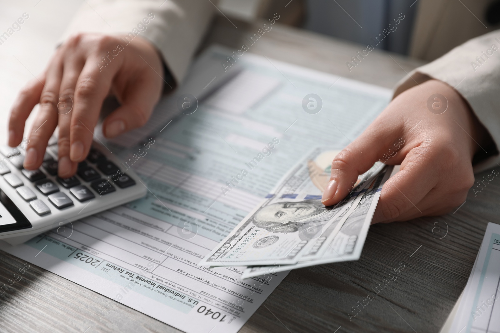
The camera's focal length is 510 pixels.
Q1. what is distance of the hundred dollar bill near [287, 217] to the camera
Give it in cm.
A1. 29.2 centimeters

